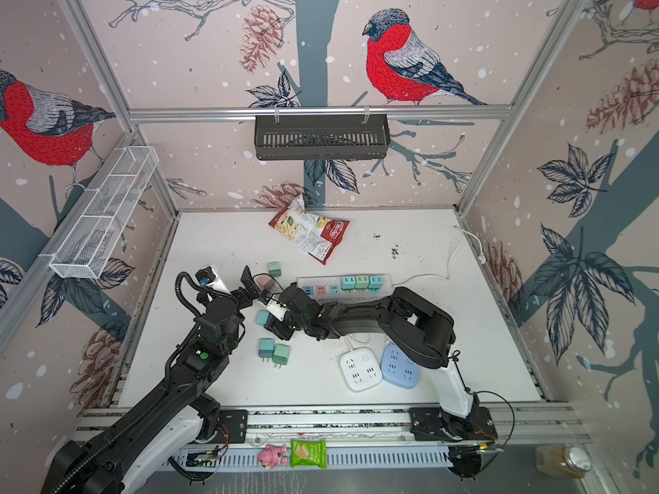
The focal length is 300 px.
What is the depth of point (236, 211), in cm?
126.3
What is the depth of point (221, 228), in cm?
118.2
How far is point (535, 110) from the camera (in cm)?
90.5
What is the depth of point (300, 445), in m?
0.71
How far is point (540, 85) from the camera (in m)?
0.86
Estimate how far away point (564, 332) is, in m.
0.78
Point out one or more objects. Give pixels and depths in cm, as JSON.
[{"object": "green plug adapter front", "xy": [281, 353], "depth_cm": 84.9}, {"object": "white wire mesh shelf", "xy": [128, 169], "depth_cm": 92.1}, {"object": "pink toy pig", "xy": [272, 456], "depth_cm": 69.0}, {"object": "power strip white cable", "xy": [481, 258], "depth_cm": 111.4}, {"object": "green snack packet", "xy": [302, 453], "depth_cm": 69.8}, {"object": "white square power socket", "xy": [361, 371], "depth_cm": 80.9}]
